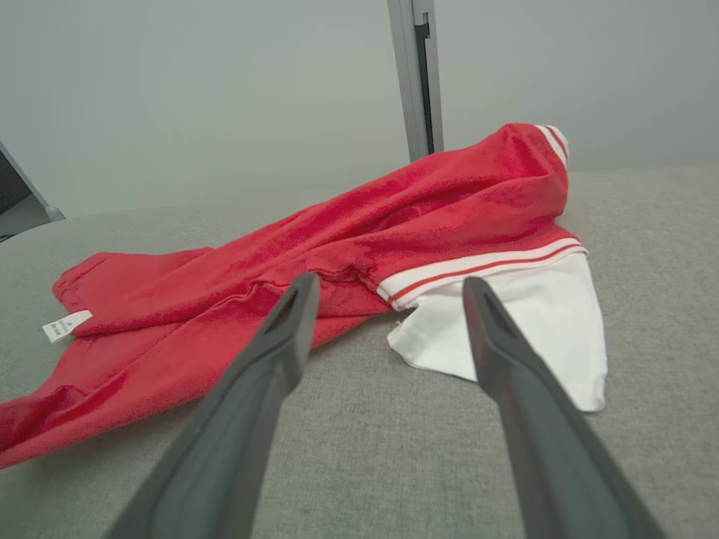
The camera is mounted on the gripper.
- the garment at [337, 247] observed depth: 23 cm
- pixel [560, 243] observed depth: 24 cm
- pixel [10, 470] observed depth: 22 cm
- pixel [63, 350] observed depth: 29 cm
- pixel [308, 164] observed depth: 73 cm
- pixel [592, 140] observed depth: 56 cm
